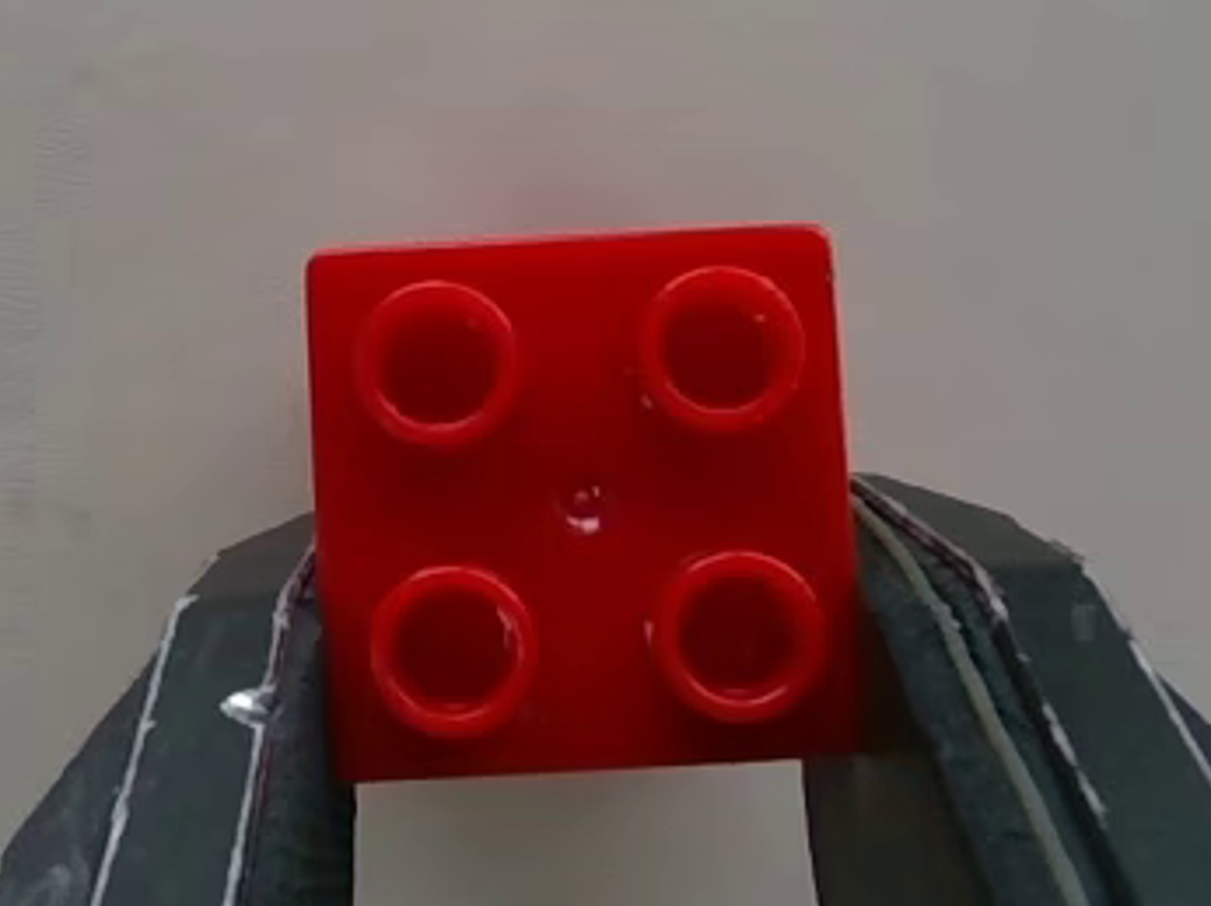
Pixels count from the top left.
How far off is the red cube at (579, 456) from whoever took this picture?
82 mm.
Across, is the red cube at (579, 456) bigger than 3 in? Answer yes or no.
No.
